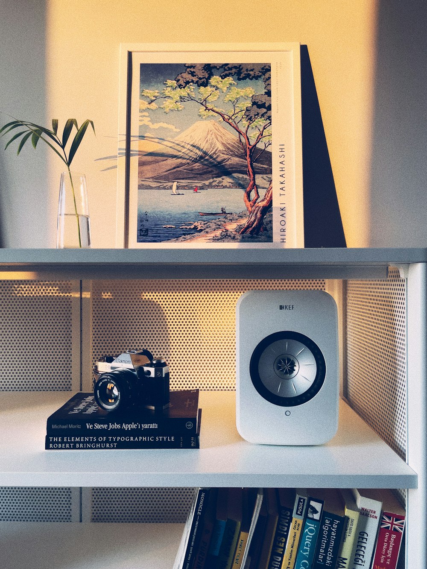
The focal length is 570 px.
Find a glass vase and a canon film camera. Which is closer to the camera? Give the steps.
Glass vase: pixel (73, 212), depth ≈ 103.8 cm
Canon film camera: pixel (132, 381), depth ≈ 88.7 cm
Depths: 88.7 < 103.8
Closer to the camera: canon film camera
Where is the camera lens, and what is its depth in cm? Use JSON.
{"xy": [114, 388], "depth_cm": 88.2}
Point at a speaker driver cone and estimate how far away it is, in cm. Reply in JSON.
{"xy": [288, 368], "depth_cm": 87.4}
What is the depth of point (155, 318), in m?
1.131
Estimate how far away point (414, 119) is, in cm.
114.5
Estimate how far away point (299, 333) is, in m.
0.869
